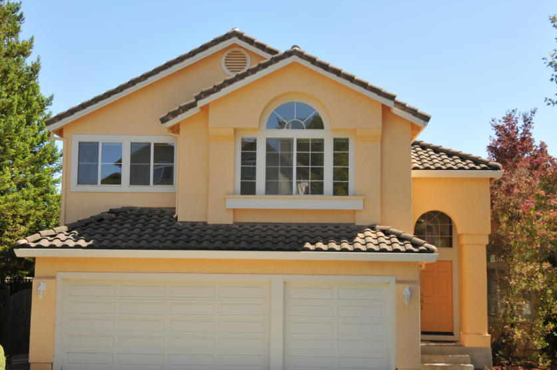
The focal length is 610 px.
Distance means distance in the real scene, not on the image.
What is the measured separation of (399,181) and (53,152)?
16.7 meters

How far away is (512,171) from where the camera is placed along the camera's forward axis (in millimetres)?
19366

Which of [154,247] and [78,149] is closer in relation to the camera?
[154,247]

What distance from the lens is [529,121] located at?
22000 mm

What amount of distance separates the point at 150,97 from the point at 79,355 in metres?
7.15

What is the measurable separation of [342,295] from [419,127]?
459 centimetres

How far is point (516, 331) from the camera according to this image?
15.9 meters

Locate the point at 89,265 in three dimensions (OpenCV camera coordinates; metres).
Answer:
(-4.36, 1.86, 13.85)

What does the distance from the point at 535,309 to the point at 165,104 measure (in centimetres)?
1151

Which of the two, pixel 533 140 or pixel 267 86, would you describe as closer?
pixel 267 86

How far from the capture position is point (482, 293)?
1571 cm

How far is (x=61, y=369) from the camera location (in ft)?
44.4

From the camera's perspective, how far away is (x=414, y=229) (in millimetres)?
17522

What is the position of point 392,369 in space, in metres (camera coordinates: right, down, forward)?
(2.55, 4.12, 13.58)

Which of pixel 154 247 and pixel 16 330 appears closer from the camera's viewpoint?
pixel 154 247

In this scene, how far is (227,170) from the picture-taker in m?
14.9

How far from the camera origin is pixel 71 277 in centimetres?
1379

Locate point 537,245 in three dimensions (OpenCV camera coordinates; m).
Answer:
(6.84, 1.58, 16.10)

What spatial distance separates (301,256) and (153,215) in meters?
4.45

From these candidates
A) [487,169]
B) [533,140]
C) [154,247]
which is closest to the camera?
[154,247]

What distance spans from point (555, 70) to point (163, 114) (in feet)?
33.4

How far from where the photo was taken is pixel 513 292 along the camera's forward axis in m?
16.2

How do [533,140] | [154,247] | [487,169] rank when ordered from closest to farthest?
1. [154,247]
2. [487,169]
3. [533,140]
